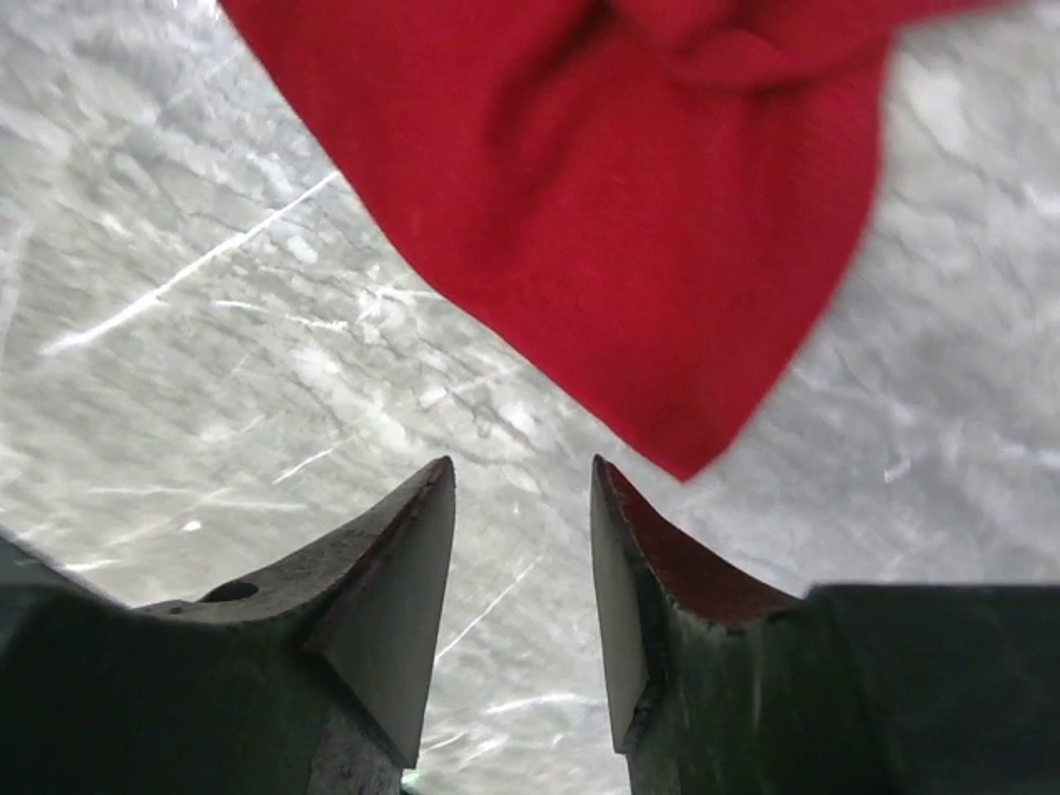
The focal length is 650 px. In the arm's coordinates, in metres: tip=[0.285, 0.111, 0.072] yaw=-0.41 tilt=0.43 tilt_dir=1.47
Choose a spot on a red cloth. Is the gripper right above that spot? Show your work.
Red cloth: at (635, 181)
Going straight down, the gripper lands at: (555, 368)
Offset right in the image: about 0.021 m
Offset up in the image: about 0.056 m
Image right, in the arm's axes = (cos(yaw), sin(yaw)) = (cos(-0.41), sin(-0.41)) = (0.917, -0.399)
Image up, in the arm's axes = (-sin(yaw), cos(yaw)) = (0.399, 0.917)
Move = offset right * image right + offset up * image up = 0.021 * (0.917, -0.399) + 0.056 * (0.399, 0.917) = (0.042, 0.043) m
Goal = tip + move = (0.285, 0.111) + (0.042, 0.043) = (0.327, 0.154) m
Length of the move = sqrt(0.042^2 + 0.043^2) = 0.060 m
Lined up (within 0.02 m)? 0.060 >= 0.02, so no
